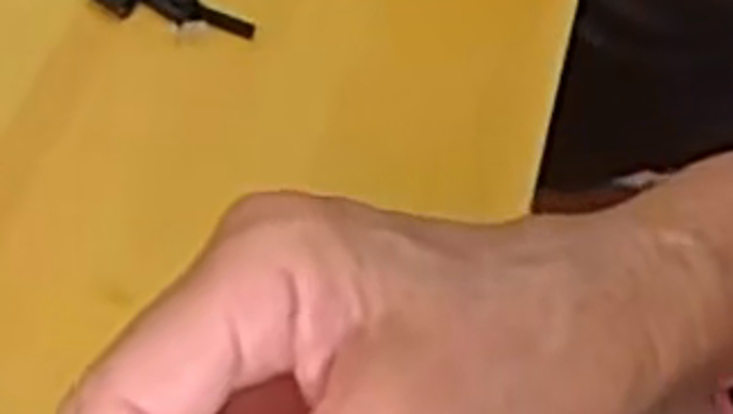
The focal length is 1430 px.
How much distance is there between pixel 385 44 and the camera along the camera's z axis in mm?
482

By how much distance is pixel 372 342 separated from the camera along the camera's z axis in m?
0.264

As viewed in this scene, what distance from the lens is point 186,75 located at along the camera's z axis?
1.552 feet

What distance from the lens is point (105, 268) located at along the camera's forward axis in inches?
16.51

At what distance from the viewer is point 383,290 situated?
26.4 centimetres

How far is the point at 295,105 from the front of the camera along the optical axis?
46.7 centimetres

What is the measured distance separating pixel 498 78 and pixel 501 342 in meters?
0.221

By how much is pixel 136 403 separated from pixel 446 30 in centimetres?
25.1

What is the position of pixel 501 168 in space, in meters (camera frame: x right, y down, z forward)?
(0.042, -0.012, 0.458)

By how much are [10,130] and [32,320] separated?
0.075 m

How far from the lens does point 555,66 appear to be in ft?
1.547

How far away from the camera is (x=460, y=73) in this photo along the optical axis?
0.475 m

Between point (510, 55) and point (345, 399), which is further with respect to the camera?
point (510, 55)

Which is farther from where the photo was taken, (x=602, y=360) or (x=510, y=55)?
(x=510, y=55)

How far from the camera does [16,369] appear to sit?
1.280 feet

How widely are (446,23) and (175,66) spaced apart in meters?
0.093

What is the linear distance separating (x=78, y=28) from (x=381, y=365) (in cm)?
26.2

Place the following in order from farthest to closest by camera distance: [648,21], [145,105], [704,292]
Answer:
1. [648,21]
2. [145,105]
3. [704,292]

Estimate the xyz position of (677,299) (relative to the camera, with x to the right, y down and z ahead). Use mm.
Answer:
(61, 18, 285)

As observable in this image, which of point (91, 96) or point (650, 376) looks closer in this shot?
point (650, 376)

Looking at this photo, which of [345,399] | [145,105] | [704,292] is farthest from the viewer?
[145,105]

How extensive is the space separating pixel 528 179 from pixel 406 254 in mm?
193

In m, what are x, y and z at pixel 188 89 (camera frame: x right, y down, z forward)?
(-0.059, -0.039, 0.470)
